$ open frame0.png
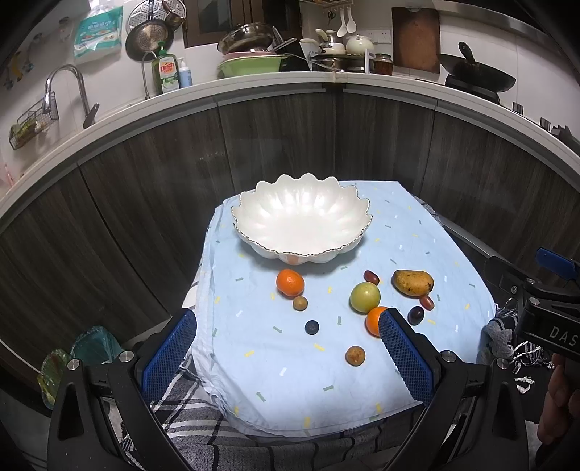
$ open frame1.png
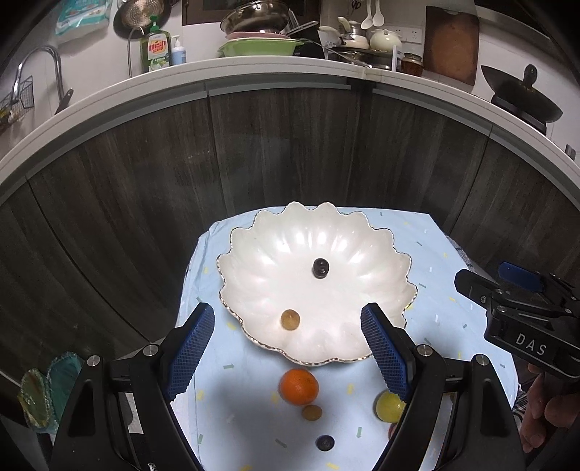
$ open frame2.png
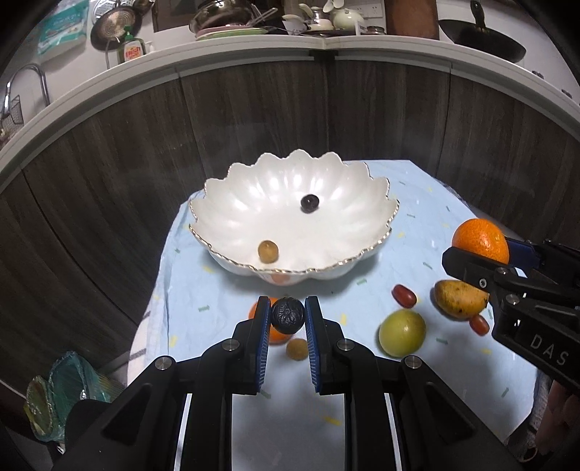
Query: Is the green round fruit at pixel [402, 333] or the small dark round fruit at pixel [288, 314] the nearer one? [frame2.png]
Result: The small dark round fruit.
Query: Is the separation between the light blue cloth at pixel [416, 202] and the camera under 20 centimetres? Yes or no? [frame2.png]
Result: No.
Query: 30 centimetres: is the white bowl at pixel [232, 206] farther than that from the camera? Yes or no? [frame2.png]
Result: Yes.
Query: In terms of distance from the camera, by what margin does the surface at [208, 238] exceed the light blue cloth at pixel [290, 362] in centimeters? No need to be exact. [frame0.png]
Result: About 21 centimetres.
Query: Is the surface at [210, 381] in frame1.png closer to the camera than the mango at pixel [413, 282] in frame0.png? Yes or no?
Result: Yes.
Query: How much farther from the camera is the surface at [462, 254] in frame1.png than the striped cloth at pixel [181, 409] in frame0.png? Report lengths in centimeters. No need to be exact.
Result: 21 centimetres.
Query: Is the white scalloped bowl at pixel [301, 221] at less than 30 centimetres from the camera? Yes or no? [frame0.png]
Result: No.
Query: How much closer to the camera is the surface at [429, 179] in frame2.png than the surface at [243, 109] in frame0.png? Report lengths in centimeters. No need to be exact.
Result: 13 centimetres.
